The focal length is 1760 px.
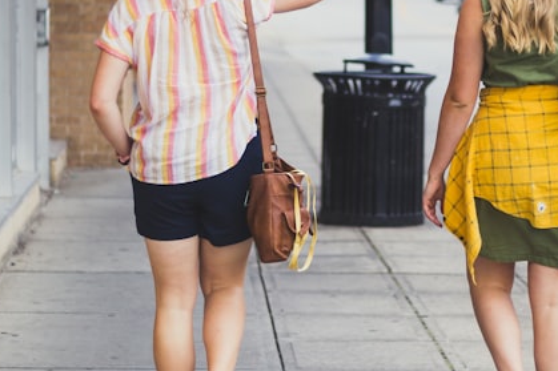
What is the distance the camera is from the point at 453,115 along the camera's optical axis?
560 centimetres

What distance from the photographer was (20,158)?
11.1 meters

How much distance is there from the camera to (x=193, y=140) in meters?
5.32

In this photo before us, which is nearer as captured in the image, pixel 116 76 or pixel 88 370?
pixel 116 76

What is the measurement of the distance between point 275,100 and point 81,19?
294 inches

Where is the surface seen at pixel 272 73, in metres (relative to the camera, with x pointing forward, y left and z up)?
(26.04, 0.10, 1.65)

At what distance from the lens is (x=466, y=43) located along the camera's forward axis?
5468mm

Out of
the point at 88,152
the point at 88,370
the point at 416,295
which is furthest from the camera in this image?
the point at 88,152

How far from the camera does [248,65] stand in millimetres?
5400

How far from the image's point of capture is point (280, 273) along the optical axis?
29.9 feet

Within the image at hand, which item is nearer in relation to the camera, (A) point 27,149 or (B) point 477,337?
(B) point 477,337

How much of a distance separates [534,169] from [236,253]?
3.16 feet

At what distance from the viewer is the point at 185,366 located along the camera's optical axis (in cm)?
551

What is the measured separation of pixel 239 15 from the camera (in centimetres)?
531

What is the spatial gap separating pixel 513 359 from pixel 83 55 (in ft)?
28.7

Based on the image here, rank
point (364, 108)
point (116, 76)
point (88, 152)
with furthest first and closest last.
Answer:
point (88, 152), point (364, 108), point (116, 76)

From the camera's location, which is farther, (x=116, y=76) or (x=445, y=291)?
(x=445, y=291)

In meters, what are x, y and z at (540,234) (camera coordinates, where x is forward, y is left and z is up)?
(5.51, -0.82, -0.16)

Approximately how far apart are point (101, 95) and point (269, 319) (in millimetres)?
2802

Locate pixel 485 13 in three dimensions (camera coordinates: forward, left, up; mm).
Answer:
(5407, -637, 531)

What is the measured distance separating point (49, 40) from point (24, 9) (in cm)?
239

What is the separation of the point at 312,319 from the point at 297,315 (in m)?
0.12

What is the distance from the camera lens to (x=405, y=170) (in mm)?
10519
